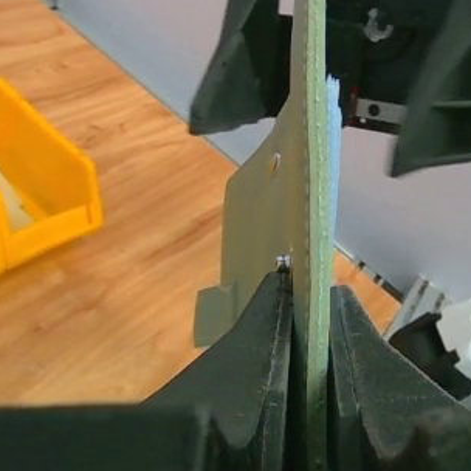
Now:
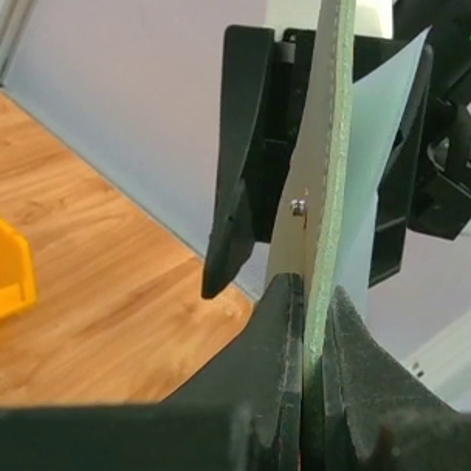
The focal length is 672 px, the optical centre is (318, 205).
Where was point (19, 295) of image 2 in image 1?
[86, 217]
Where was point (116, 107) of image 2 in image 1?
[174, 31]
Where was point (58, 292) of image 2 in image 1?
[122, 216]
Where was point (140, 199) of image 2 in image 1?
hidden
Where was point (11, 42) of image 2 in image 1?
out of view
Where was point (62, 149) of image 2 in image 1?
[120, 73]
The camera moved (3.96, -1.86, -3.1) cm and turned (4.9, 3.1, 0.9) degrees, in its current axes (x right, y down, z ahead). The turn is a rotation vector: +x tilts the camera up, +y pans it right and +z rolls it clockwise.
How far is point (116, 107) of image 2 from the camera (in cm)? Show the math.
Match in image 1: (174, 31)
Lens distortion: small
With the camera's turn undone = (174, 31) rotated by (-4.9, -3.1, -0.9) degrees = (136, 92)
Disparity in x = 136 - 116 = 20 px
Pixels from centre = 136 - 318 = -182 px
Depth = (focal length × move right - pixels from centre × move ahead) / disparity = (672 × 3.96 - (-182) × (-3.1)) / 20 = (2661.12 - 564.2) / 20 = 2096.92 / 20 = 104.8 cm
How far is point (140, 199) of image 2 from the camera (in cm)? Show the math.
Match in image 1: hidden, so can't triangulate
Depth ≈ 107.1 cm
